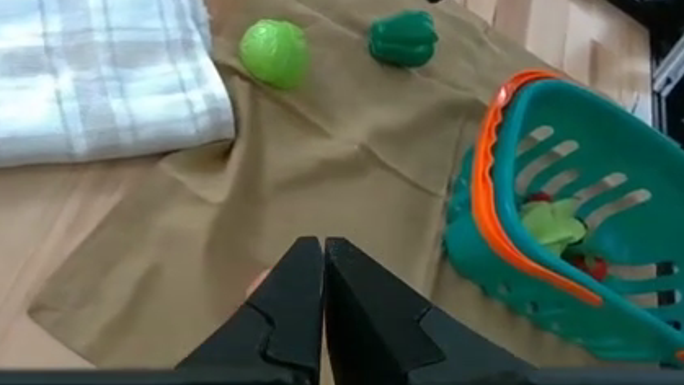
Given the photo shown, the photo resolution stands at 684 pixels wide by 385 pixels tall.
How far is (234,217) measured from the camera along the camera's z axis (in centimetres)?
33.6

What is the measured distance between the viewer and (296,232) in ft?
1.20

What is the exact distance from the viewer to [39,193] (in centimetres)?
29.3

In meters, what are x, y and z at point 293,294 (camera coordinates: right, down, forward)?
(-0.007, 0.015, 0.078)

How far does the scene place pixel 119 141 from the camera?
1.010ft

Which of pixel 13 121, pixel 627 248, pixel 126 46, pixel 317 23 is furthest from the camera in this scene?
pixel 627 248

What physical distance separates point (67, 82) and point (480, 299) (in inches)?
12.96

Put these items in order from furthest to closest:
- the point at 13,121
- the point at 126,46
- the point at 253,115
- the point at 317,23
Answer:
the point at 317,23
the point at 253,115
the point at 126,46
the point at 13,121

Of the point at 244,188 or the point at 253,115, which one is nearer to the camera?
the point at 244,188

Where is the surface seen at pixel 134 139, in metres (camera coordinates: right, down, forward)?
(-0.128, -0.032, 0.312)

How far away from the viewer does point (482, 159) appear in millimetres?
361

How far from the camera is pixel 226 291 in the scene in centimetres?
31.9

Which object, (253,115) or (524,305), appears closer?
(253,115)

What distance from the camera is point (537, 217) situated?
421 millimetres

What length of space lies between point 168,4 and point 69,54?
0.08m

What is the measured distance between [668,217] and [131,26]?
0.45 meters

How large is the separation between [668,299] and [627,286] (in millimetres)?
30

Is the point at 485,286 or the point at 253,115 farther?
the point at 485,286

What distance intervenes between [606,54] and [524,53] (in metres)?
0.14

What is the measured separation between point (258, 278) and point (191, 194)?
0.223 feet

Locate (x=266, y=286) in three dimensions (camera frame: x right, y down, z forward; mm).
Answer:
(-12, 14, 81)

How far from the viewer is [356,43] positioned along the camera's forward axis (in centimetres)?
46.0

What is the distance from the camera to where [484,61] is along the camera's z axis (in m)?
0.53
